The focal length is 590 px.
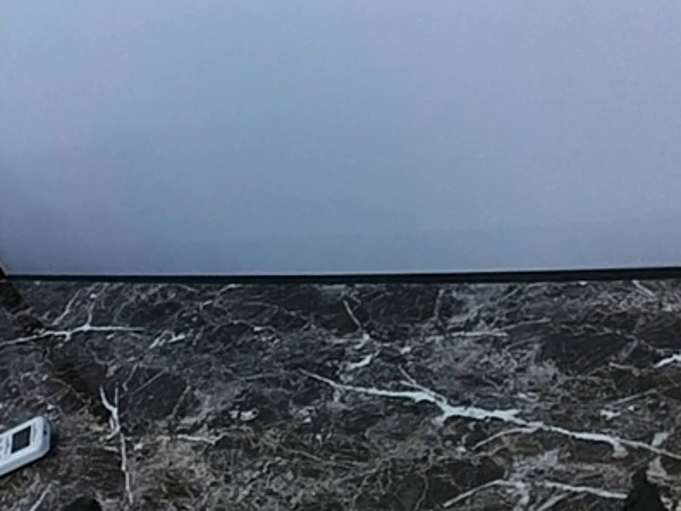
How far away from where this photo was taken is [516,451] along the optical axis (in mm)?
377

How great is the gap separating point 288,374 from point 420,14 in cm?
32.2

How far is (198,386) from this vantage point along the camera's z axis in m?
0.53

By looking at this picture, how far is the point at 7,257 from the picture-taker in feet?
2.98

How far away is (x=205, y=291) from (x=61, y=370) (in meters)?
0.20

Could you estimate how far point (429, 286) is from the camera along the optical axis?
21.55 inches

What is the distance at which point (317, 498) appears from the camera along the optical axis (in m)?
0.40

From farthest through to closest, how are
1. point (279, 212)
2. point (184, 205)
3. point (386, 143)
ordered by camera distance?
point (184, 205) > point (279, 212) > point (386, 143)

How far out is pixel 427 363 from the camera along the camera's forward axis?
471mm

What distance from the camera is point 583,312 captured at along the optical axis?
456 mm

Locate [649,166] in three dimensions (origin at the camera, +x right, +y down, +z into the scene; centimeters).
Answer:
(25.4, -7.3, 43.5)

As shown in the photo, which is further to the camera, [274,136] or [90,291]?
[90,291]

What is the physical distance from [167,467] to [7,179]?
542 millimetres

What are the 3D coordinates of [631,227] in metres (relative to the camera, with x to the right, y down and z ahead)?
(0.256, -0.023, 0.475)

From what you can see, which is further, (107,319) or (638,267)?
(107,319)

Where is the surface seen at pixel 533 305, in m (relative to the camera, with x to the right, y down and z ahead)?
(0.164, 0.043, 0.481)

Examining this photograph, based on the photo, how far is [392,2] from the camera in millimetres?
432

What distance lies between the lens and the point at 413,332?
50.4 cm

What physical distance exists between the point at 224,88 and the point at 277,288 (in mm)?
214

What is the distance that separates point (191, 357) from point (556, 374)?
0.35 metres

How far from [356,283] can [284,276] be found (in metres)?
0.12

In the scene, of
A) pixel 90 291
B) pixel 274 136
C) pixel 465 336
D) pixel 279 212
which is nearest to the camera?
pixel 465 336

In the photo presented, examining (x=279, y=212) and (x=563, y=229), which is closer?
(x=563, y=229)
